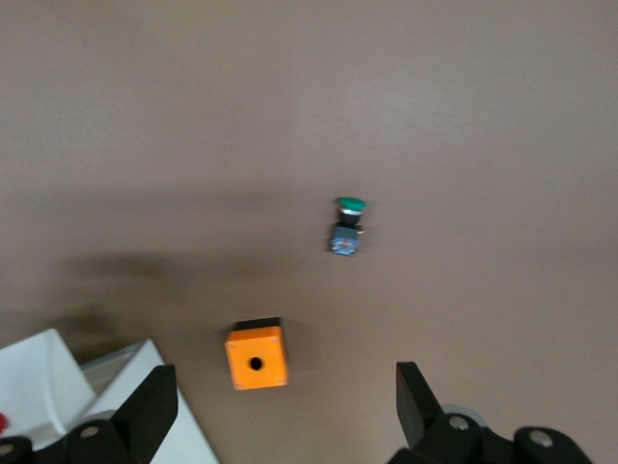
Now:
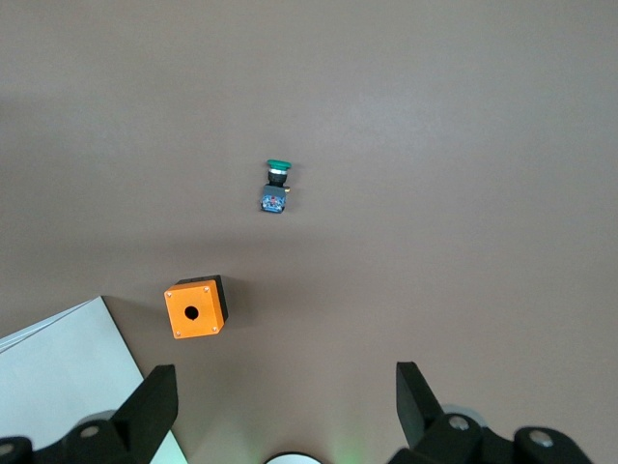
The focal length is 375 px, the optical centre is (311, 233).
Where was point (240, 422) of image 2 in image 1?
out of view
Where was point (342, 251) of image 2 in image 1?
[415, 295]
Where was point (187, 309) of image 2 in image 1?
[251, 361]
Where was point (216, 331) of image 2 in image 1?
[282, 382]
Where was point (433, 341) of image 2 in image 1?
[506, 387]
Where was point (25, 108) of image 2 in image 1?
[68, 136]
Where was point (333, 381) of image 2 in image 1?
[397, 426]
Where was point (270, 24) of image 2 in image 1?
[348, 45]
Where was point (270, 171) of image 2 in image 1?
[343, 211]
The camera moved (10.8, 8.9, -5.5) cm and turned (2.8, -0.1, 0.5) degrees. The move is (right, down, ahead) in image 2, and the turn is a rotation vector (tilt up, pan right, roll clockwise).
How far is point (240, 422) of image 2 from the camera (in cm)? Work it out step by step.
In image 1: out of view, so can't triangulate
Depth by eye ~ 67.4 cm
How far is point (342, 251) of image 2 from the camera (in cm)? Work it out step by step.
In image 1: (415, 295)
Lens distortion: small
Corrected for the turn = (415, 295) rotated by (-2.8, 0.1, -0.5) degrees = (417, 313)
Shift in x = 417 - 342 = 75 px
Pixels from centre = 417 - 311 = 106 px
Depth = (focal length * move right - pixels from centre * move ahead) / shift = (375 * 10.8 - 106 * (-5.5)) / 75 = (4050 - (-583)) / 75 = 4633 / 75 = 61.8 cm
